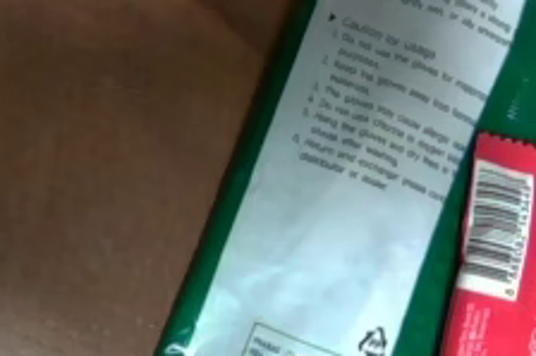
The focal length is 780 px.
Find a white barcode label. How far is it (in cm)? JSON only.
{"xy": [501, 187], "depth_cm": 19.5}
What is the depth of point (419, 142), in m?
0.194
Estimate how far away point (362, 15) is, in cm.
19.4
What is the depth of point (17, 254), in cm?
19.6
